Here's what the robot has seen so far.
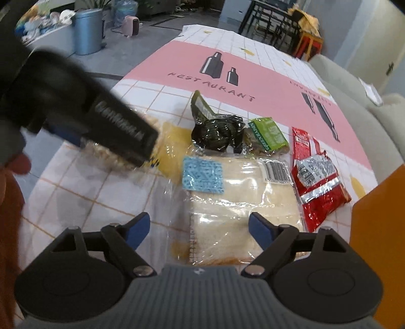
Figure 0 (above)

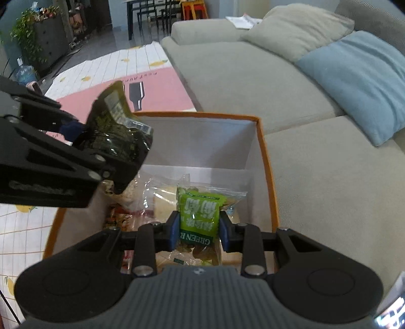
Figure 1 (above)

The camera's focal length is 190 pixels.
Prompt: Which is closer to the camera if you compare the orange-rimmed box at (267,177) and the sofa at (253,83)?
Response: The orange-rimmed box

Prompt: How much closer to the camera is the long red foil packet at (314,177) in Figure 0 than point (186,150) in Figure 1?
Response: 9.0 cm

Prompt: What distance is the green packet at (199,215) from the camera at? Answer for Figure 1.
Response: Roughly 12.9 cm

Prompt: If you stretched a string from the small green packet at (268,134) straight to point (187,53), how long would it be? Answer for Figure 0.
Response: Roughly 31.5 cm

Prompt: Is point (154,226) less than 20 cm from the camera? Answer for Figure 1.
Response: Yes

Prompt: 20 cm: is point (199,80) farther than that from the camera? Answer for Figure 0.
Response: Yes

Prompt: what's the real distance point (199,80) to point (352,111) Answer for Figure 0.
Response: Roughly 62.9 cm

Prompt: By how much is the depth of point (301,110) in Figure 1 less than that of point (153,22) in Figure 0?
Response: 160.5 cm

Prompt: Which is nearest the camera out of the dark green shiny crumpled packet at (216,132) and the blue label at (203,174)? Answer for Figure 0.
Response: The blue label

